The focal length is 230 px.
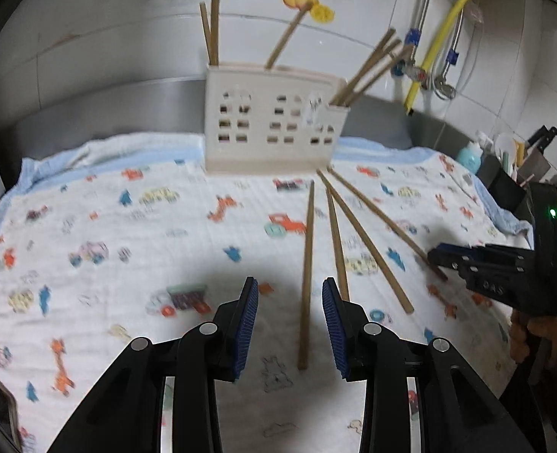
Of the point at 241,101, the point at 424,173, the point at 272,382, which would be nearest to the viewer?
the point at 272,382

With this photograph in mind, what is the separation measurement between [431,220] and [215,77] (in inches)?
14.26

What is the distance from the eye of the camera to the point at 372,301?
0.651 feet

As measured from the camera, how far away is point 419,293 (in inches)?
8.26

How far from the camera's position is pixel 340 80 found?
0.948ft

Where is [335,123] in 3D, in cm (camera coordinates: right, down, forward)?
(7.7, -14.3, 29.4)

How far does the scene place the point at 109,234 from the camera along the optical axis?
0.658 feet

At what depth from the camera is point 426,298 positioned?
0.676 feet

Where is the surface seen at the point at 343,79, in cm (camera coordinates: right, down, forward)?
(9.3, -21.8, 28.8)

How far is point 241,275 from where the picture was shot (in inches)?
7.86

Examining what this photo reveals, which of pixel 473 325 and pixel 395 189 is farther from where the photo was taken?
pixel 395 189

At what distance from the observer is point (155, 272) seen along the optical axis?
0.184 meters

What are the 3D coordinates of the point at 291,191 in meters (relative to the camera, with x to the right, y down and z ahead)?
(0.017, -0.045, 0.299)

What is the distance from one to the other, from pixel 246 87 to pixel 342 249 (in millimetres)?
207

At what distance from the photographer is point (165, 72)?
0.281 m

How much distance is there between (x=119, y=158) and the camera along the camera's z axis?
290 millimetres

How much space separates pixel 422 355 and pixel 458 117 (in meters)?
0.727

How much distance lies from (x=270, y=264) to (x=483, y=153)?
0.613 metres

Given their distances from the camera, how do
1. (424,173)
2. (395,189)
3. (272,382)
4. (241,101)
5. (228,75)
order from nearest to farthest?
(272,382) → (228,75) → (241,101) → (395,189) → (424,173)

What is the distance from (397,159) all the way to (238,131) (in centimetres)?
37.3

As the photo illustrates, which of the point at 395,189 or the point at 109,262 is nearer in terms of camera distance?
the point at 109,262

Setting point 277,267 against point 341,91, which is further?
point 341,91

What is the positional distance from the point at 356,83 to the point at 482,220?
0.397m
